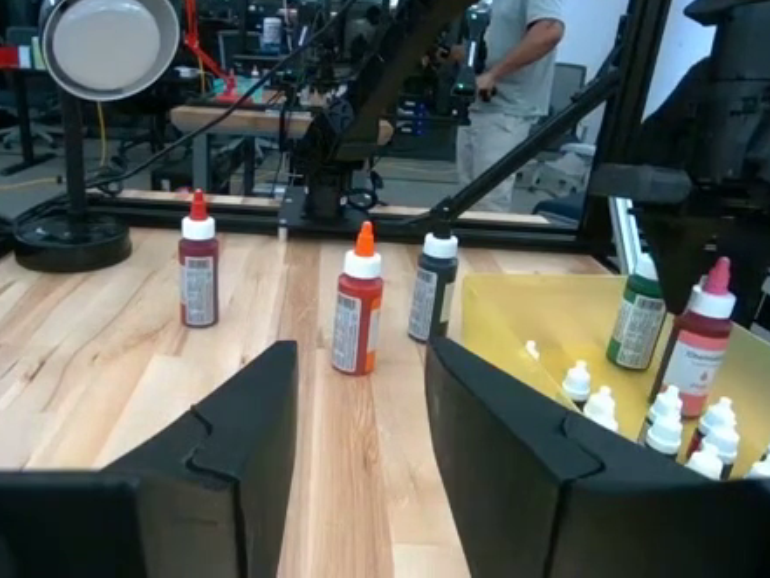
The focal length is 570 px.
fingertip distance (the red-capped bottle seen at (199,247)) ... 38.9 cm
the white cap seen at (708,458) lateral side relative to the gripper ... right
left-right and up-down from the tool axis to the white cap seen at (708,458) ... right: 21.3 cm, then down: 15.5 cm
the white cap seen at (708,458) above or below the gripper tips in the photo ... below
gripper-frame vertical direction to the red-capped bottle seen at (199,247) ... down
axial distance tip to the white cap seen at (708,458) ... 16.7 cm
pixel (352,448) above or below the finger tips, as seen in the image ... below
